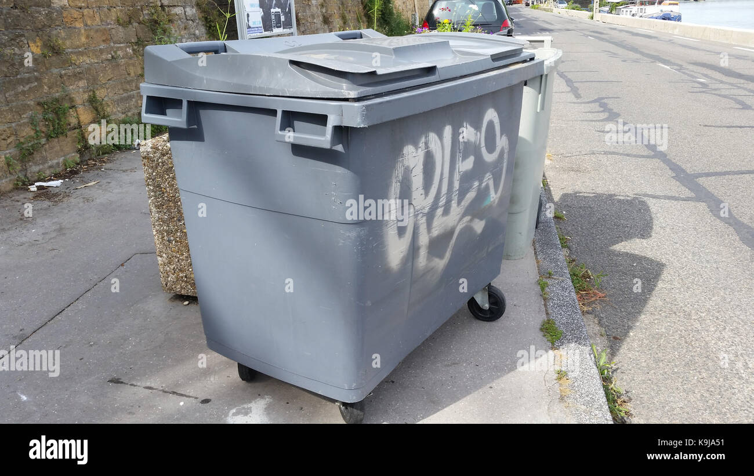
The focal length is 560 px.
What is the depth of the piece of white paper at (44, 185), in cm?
544.9
